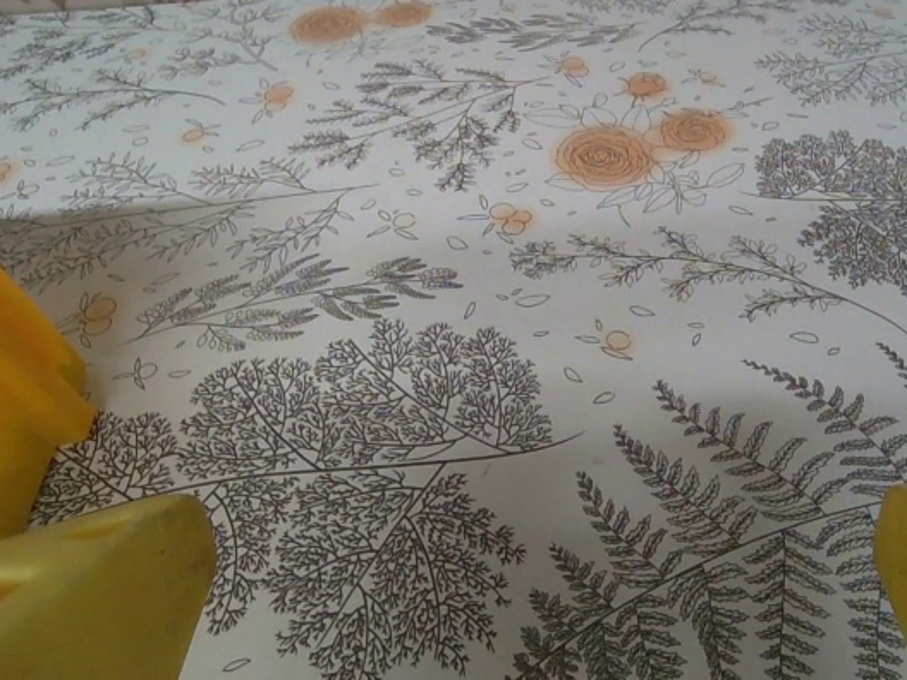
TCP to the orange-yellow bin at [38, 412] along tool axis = 7.4 cm
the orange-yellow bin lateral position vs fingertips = 13.2 cm to the left
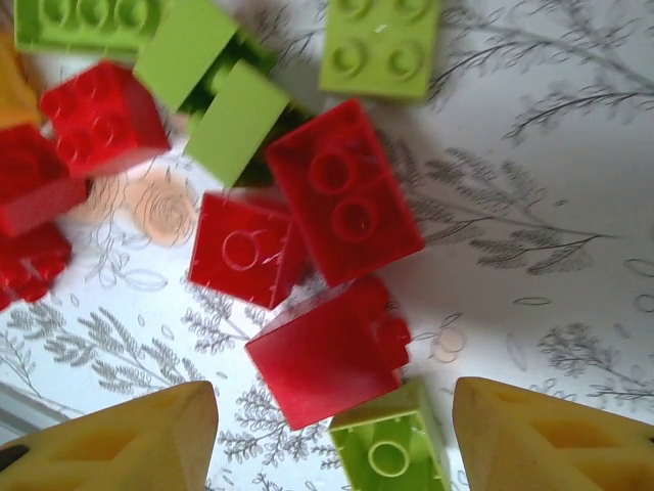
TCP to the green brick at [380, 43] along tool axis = 5.6 cm
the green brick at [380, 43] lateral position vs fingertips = 1.4 cm to the right
